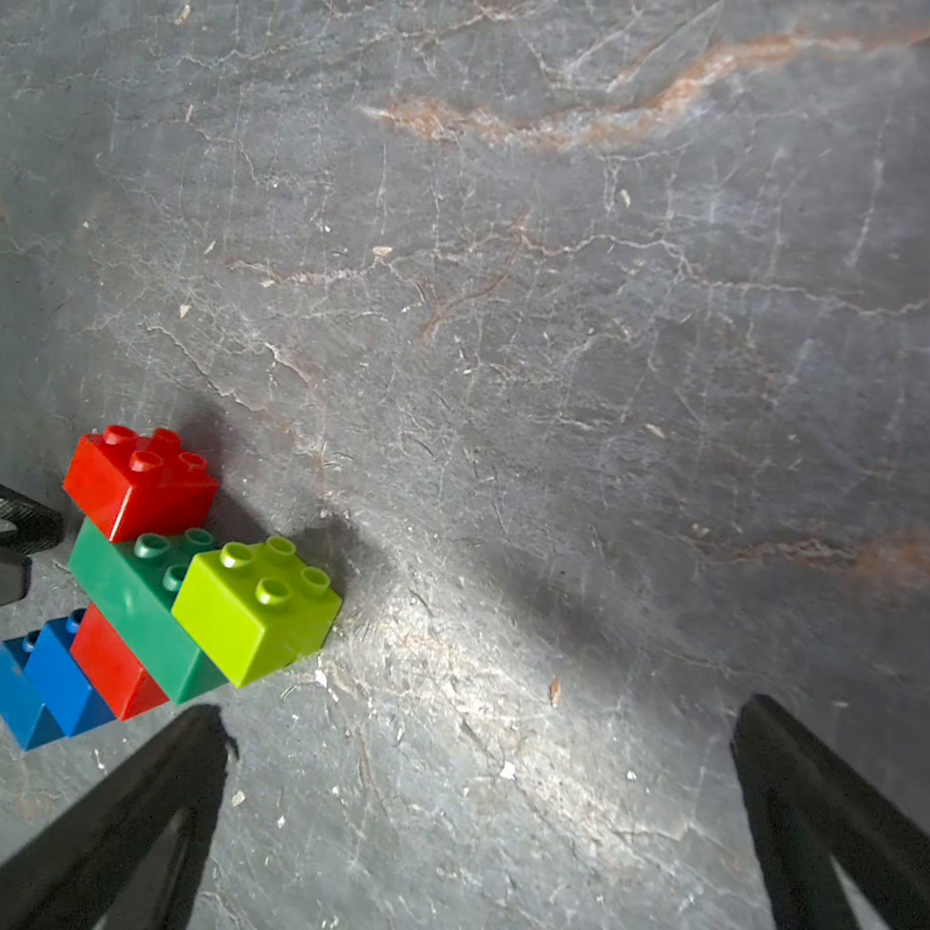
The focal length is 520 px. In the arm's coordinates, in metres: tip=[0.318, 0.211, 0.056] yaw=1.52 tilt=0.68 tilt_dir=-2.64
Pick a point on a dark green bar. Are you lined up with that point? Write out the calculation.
Dark green bar: pixel (128, 587)
Spot straight below the gripper: (544, 676)
Error right in the picture ≈ -0.121 m
Error up in the picture ≈ 0.018 m
Picture right, in the arm's axes = (cos(yaw), sin(yaw)) = (cos(1.52), sin(1.52)) = (0.051, 0.999)
Picture up, in the arm's axes = (-sin(yaw), cos(yaw)) = (-0.999, 0.051)
Move = error right × picture right + error up × picture up = -0.121 × (0.051, 0.999) + 0.018 × (-0.999, 0.051) = (-0.024, -0.120) m
Goal = tip + move = (0.318, 0.211) + (-0.024, -0.120) = (0.294, 0.091) m
Length of the move = √((-0.024)² + (-0.120)²) = 0.122 m
Lined up (within 0.02 m)? 0.122 ≥ 0.02, so no
